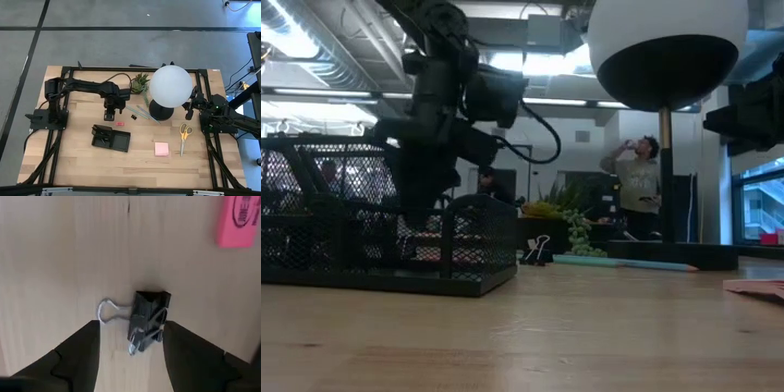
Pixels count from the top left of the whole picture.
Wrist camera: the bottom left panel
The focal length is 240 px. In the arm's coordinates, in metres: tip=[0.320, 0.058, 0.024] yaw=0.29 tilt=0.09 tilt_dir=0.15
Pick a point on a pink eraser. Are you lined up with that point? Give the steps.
Pink eraser: at (247, 199)
Where the gripper would land: (122, 301)
Error right in the image ≈ 0.064 m
Error up in the image ≈ 0.057 m
Image right, in the arm's axes = (cos(yaw), sin(yaw)) = (cos(0.29), sin(0.29)) = (0.958, 0.286)
Image up, in the arm's axes = (-sin(yaw), cos(yaw)) = (-0.286, 0.958)
Move = error right × image right + error up × image up = 0.064 × (0.958, 0.286) + 0.057 × (-0.286, 0.958) = (0.045, 0.073) m
Target = tip + move = (0.320, 0.058) + (0.045, 0.073) = (0.365, 0.131) m
Distance to move = √(0.045² + 0.073²) = 0.086 m
Lined up (within 0.02 m)? 0.086 ≥ 0.02, so no
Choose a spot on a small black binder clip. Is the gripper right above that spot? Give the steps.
Small black binder clip: at (152, 305)
Where the gripper would land: (122, 301)
Error right in the image ≈ 0.016 m
Error up in the image ≈ -0.001 m
Image right, in the arm's axes = (cos(yaw), sin(yaw)) = (cos(0.29), sin(0.29)) = (0.958, 0.286)
Image up, in the arm's axes = (-sin(yaw), cos(yaw)) = (-0.286, 0.958)
Move = error right × image right + error up × image up = 0.016 × (0.958, 0.286) + (-0.001) × (-0.286, 0.958) = (0.016, 0.004) m
Target = tip + move = (0.320, 0.058) + (0.016, 0.004) = (0.336, 0.062) m
Distance to move = √(0.016² + 0.004²) = 0.016 m
Lined up (within 0.02 m)? 0.016 < 0.02, so yes
